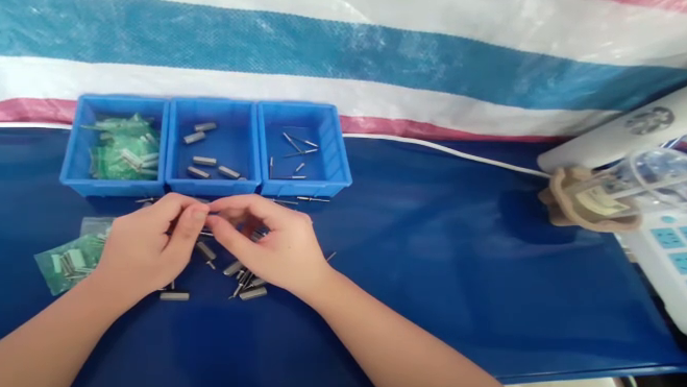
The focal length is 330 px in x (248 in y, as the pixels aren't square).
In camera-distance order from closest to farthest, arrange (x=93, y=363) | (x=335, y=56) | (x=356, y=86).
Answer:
(x=93, y=363), (x=335, y=56), (x=356, y=86)

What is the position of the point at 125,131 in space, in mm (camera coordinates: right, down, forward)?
(-216, -85, 296)

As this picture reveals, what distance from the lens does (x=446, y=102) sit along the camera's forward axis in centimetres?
47.4

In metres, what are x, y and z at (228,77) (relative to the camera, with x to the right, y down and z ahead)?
(-0.129, -0.169, 0.367)

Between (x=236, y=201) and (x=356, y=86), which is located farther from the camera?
(x=356, y=86)

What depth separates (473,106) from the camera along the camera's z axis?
478 mm

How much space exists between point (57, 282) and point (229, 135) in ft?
0.948

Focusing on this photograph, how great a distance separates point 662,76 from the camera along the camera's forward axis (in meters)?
0.498

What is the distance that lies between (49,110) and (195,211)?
0.277 m

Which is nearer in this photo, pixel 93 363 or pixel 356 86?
pixel 93 363

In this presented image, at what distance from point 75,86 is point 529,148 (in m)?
0.633

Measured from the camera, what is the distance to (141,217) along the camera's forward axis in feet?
0.749

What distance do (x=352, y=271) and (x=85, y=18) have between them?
2.070ft

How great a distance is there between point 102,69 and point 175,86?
0.245 ft

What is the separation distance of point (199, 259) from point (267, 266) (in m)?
0.098

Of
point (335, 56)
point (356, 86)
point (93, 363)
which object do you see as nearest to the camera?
point (93, 363)

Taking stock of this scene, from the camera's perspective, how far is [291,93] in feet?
1.341

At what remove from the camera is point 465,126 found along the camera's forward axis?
0.512 metres

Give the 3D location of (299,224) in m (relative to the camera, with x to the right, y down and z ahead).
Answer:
(-0.038, 0.034, 0.272)

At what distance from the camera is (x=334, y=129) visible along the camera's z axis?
0.420 metres

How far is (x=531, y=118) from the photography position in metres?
0.512

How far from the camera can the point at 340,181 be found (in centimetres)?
37.4
